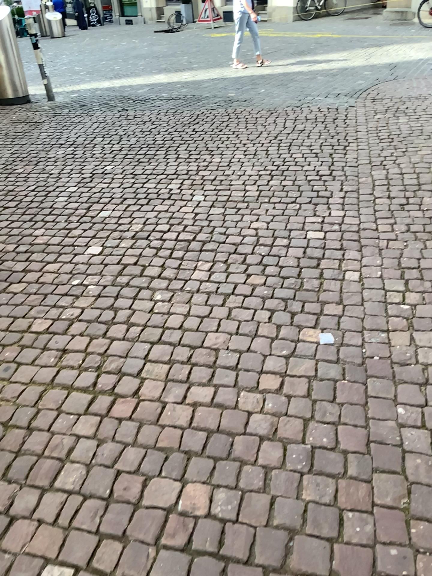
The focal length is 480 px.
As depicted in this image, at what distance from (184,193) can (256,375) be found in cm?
209

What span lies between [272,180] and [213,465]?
106 inches

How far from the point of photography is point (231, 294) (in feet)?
8.33

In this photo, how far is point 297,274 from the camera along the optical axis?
266 centimetres

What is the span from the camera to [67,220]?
3.50 metres

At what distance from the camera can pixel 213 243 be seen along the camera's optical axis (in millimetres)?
3039

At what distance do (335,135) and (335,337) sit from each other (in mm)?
3234

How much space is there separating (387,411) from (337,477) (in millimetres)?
351

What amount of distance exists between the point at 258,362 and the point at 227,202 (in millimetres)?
1743

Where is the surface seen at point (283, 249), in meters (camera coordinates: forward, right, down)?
(2.90, 0.41, -0.19)

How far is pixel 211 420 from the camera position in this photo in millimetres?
1840

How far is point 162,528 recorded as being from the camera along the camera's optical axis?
4.86 ft

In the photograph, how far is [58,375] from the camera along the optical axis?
83.2 inches

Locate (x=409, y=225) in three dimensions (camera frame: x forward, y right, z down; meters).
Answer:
(3.00, 1.21, -0.35)

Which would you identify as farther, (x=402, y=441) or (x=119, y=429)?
(x=119, y=429)

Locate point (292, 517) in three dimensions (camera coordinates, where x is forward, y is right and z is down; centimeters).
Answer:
(148, 24, 73)

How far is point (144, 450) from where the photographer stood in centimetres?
174

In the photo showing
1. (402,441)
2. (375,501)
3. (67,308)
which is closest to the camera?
(375,501)

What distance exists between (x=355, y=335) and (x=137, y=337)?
1.02 meters

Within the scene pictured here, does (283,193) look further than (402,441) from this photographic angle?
Yes

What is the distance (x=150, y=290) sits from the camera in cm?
263

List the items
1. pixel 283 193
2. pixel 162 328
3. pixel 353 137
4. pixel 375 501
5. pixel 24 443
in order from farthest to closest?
pixel 353 137
pixel 283 193
pixel 162 328
pixel 24 443
pixel 375 501

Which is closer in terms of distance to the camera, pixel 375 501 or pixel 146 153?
pixel 375 501
